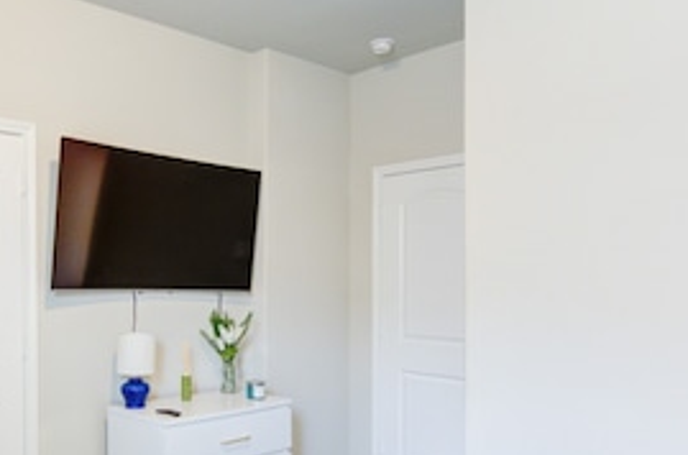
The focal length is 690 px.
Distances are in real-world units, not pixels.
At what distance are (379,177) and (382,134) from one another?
0.86 feet

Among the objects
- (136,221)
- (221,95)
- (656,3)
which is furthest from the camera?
(221,95)

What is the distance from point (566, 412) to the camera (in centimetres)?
267

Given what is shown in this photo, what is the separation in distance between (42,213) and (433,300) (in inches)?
87.2

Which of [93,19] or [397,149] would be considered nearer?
[93,19]

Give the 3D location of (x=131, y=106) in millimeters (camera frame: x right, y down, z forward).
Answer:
(-1070, -603, 3331)

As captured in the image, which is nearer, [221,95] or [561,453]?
[561,453]

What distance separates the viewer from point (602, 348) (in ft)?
8.61

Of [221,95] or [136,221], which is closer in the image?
[136,221]

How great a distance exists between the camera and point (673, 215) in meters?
2.52

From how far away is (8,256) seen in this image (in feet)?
9.00

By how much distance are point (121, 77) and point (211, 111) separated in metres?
0.58

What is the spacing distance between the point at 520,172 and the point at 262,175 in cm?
152

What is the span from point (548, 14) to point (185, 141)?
1.78 m

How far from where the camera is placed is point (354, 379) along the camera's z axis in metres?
4.30

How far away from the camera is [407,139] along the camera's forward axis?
420 centimetres

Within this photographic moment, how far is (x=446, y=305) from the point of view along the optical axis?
13.1 ft

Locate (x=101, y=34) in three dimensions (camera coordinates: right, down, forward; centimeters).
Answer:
(-118, -93, 322)

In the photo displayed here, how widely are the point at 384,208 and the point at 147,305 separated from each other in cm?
163

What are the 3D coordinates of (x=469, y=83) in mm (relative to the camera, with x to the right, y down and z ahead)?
(482, -584, 3025)

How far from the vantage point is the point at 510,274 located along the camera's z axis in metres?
2.86

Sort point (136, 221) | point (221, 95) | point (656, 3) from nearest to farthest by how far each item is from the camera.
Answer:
1. point (656, 3)
2. point (136, 221)
3. point (221, 95)

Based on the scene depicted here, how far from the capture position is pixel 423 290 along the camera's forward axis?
409 centimetres
